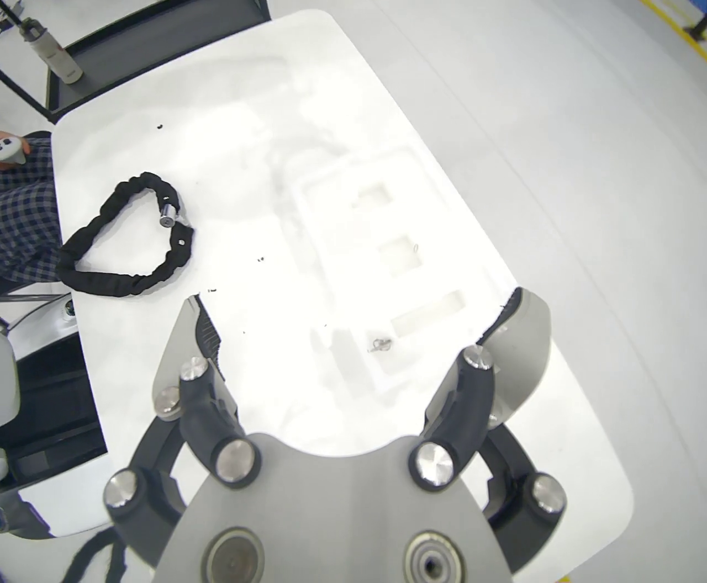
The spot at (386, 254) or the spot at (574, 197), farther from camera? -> the spot at (574, 197)
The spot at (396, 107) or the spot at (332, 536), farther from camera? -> the spot at (396, 107)
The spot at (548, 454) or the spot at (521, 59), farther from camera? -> the spot at (521, 59)
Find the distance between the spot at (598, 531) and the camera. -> about 27.8 centimeters
